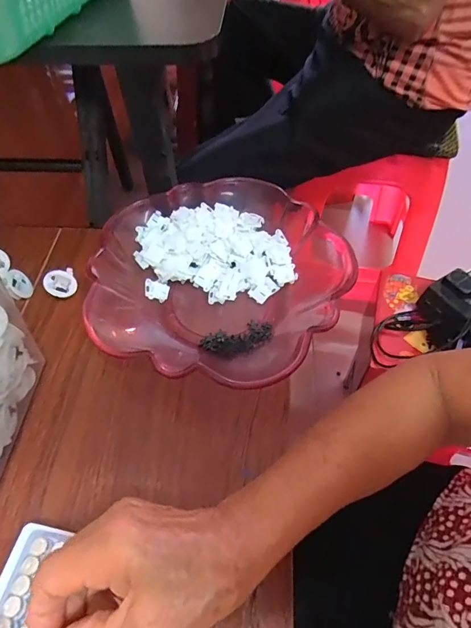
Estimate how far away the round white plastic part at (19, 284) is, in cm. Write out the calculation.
Opposite edges: (8, 270), (28, 298)
True size: about 3.8 cm
Size in pixels = sqrt((28 - 8)^2 + (298 - 270)^2) = 34 px
Focal length: about 400 px
Depth = focal length * true size / size in pixels = 400 * 3.8 / 34 = 44.7 cm
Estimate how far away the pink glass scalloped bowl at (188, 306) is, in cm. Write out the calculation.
Opposite edges: (91, 275), (357, 275)
True size: about 27.3 cm
Size in pixels = 357 - 91 = 266 px
Depth = focal length * true size / size in pixels = 400 * 27.3 / 266 = 41.1 cm
